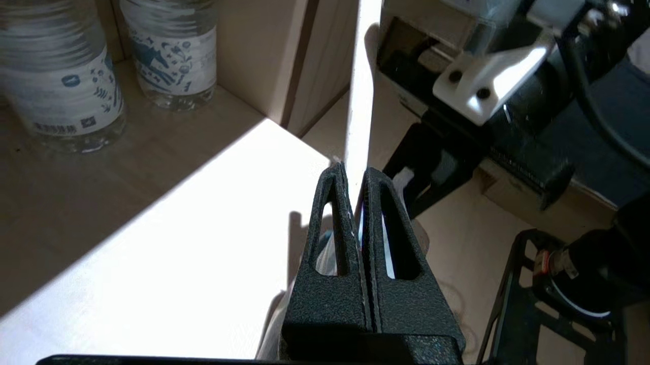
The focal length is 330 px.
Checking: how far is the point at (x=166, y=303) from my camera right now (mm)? 216 millimetres.
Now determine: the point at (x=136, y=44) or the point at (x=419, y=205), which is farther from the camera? The point at (x=136, y=44).
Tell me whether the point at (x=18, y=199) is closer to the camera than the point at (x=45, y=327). No.
